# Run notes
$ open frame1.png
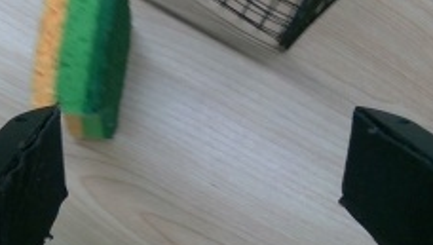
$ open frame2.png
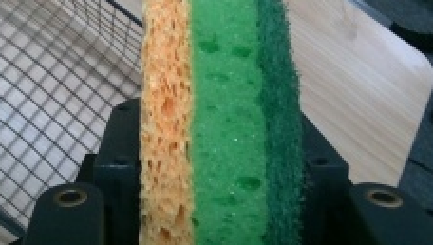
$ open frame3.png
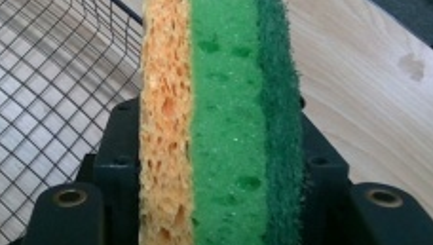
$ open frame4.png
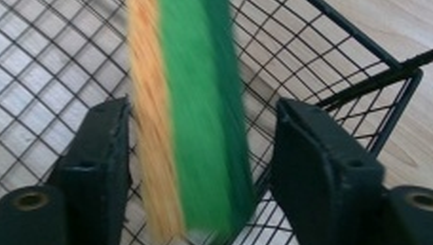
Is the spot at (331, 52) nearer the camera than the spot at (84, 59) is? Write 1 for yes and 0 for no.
0
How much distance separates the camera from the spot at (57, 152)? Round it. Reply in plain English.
The distance from the camera to the spot at (57, 152) is 18cm.
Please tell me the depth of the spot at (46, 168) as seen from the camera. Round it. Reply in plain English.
The spot at (46, 168) lies at roughly 18cm from the camera.
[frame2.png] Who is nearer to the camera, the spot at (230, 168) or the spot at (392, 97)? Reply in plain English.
Between the spot at (392, 97) and the spot at (230, 168), the nearer to the camera turns out to be the spot at (230, 168).
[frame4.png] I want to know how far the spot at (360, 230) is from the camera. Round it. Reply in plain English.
The estimated depth of the spot at (360, 230) from the camera is 8cm.
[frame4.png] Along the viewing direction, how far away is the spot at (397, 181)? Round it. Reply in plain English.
The distance from the camera to the spot at (397, 181) is 22cm.
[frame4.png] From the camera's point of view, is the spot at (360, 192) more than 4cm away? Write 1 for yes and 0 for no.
1
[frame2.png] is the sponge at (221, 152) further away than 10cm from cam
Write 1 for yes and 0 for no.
0
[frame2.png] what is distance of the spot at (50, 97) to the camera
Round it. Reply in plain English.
The distance between the camera and the spot at (50, 97) comes out to 30cm.
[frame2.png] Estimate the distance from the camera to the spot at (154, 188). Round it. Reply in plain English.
The spot at (154, 188) sits 7cm from the camera.
